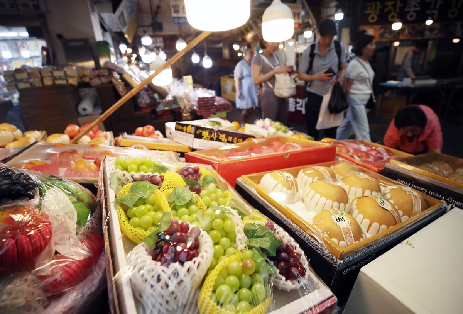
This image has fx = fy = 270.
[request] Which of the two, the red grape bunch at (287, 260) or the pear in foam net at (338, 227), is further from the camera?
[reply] the pear in foam net
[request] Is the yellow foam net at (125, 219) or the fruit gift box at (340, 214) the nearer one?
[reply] the yellow foam net
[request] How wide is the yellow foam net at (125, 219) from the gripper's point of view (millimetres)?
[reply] 110 mm
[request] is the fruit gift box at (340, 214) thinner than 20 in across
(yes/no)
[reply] yes
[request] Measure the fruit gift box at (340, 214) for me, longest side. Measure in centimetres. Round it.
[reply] 52 cm
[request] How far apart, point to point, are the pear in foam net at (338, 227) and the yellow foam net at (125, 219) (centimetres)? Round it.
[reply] 45 cm
